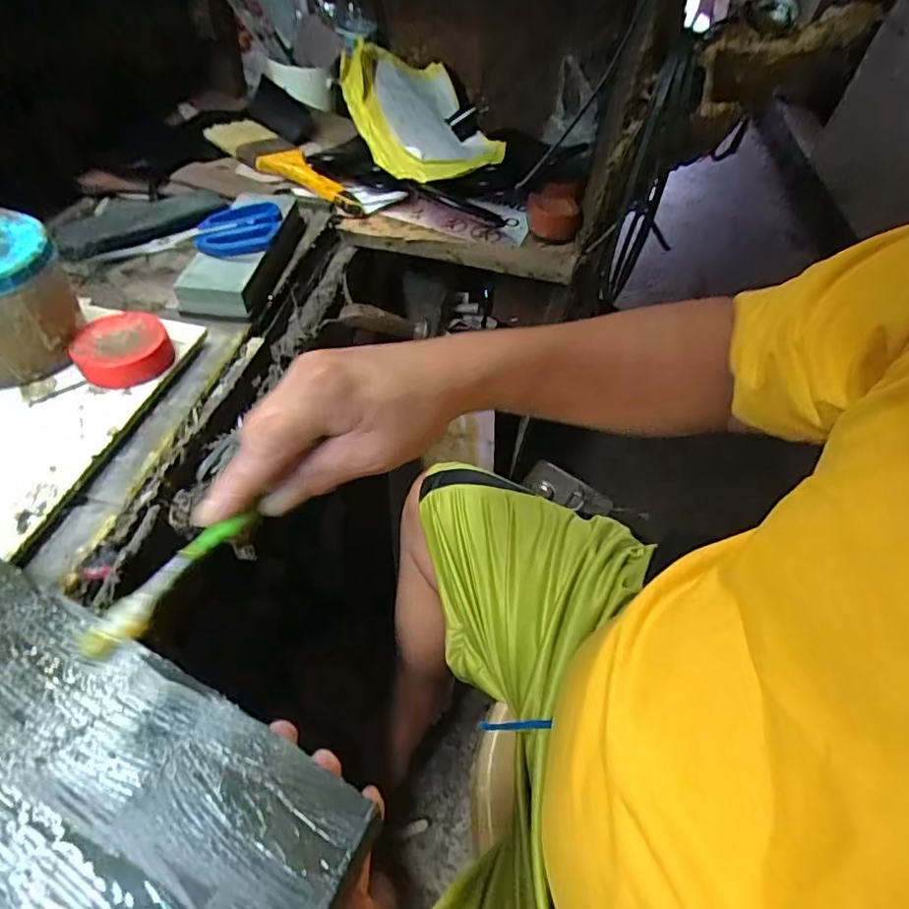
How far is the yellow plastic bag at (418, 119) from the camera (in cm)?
72.1
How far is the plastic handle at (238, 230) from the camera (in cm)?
52.6
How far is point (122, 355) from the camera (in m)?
0.420
